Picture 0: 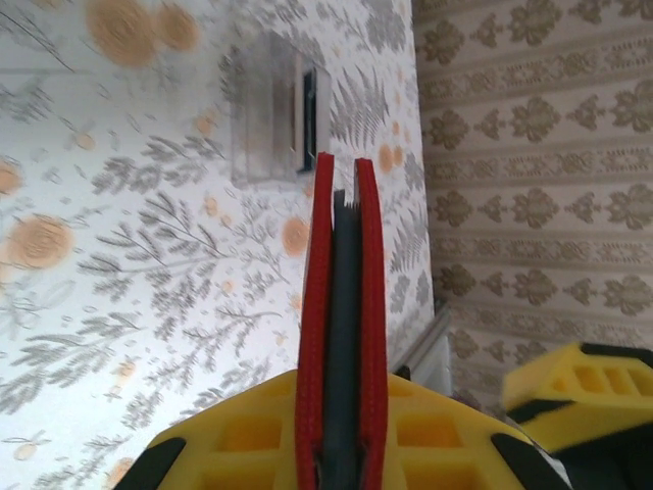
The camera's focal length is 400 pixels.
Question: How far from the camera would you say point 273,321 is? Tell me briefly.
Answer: Along the camera's viewing axis, point 273,321 is 38.0 cm out.

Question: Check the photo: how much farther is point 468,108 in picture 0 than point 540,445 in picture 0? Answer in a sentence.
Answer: Compared with point 540,445 in picture 0, point 468,108 in picture 0 is farther from the lens by 49.6 cm.

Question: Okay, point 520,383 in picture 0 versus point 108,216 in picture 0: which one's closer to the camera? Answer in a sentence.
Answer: Depth-wise, of point 520,383 in picture 0 and point 108,216 in picture 0, the nearer is point 520,383 in picture 0.

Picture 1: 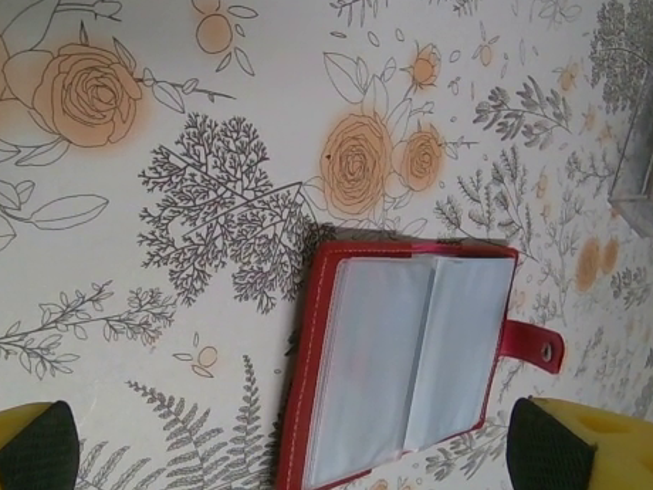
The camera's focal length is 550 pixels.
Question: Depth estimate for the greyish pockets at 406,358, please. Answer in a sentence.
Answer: Looking through the camera, the greyish pockets at 406,358 are about 24.8 cm away.

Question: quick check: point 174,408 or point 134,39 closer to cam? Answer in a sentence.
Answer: From the camera's viewpoint, the closer of point 174,408 and point 134,39 is point 134,39.

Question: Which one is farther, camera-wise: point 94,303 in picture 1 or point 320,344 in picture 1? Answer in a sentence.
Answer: Of point 94,303 in picture 1 and point 320,344 in picture 1, the one farther from the camera is point 320,344 in picture 1.

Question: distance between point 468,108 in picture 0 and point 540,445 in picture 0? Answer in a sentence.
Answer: In the real scene, point 468,108 in picture 0 and point 540,445 in picture 0 are separated by 60.4 cm, point to point.

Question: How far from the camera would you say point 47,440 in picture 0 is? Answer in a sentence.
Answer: The z-distance from the camera to point 47,440 in picture 0 is 22.7 cm.

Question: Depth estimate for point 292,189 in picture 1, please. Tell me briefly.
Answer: The depth of point 292,189 in picture 1 is 19.4 cm.

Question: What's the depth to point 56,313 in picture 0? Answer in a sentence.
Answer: The range from the camera to point 56,313 in picture 0 is 22.8 cm.

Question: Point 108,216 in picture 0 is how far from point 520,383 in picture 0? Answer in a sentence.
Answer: As the crow flies, point 520,383 in picture 0 to point 108,216 in picture 0 is 24.5 cm.

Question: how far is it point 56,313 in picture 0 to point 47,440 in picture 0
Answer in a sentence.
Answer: The actual distance between point 56,313 in picture 0 and point 47,440 in picture 0 is close to 7.4 cm.

